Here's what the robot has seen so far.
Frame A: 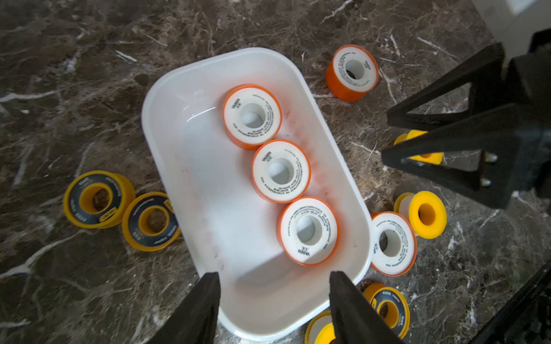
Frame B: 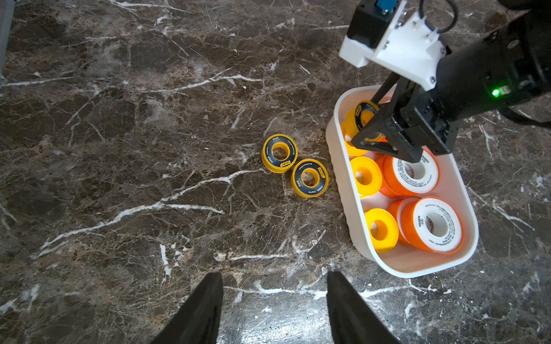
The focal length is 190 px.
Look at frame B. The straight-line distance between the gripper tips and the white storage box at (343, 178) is 8.2 inches.
